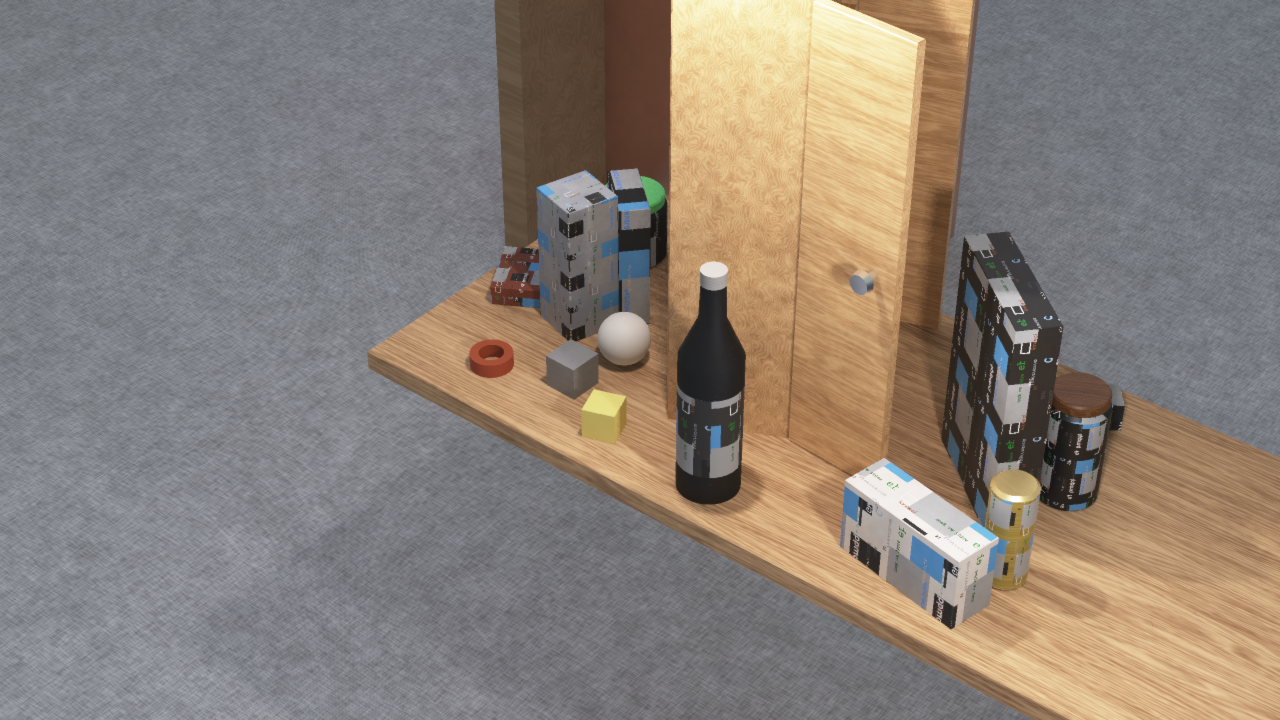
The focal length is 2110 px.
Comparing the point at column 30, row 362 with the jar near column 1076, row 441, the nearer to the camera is the jar near column 1076, row 441.
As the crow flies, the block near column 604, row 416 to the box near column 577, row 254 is 23 centimeters.
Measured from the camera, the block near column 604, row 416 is 248 centimeters away.
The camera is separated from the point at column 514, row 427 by 253 centimeters.
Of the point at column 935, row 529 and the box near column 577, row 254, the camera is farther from the box near column 577, row 254.
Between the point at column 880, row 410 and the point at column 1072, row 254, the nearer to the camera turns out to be the point at column 880, row 410.
